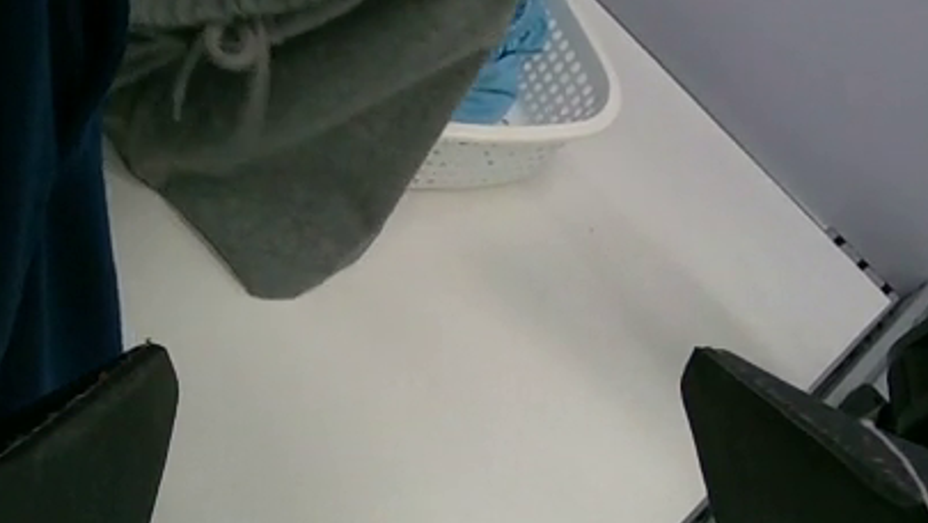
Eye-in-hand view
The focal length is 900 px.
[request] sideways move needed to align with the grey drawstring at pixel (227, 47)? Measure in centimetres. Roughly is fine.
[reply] Left by 9 centimeters.
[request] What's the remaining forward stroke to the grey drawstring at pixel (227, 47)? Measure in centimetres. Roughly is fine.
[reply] 23 centimeters.
